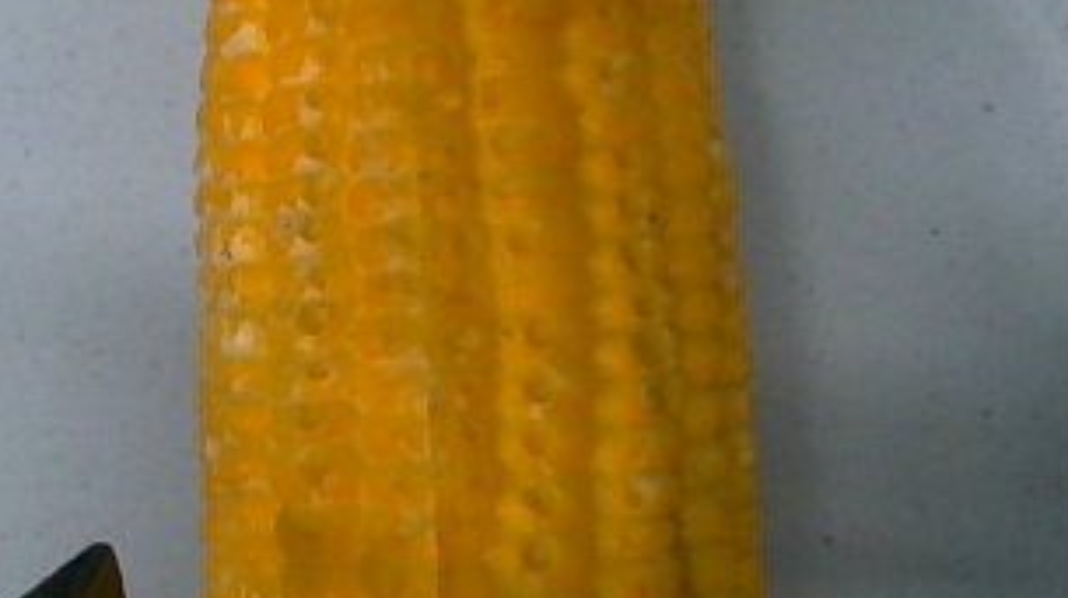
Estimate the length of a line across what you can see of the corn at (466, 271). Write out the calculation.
True size ~ 4.4 cm
Opposite edges: (201, 282), (733, 261)
Size in pixels = sqrt((733 - 201)**2 + (282 - 261)**2) = 532 px
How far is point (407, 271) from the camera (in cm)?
10.6
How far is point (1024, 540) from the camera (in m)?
0.148
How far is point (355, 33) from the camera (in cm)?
11.0
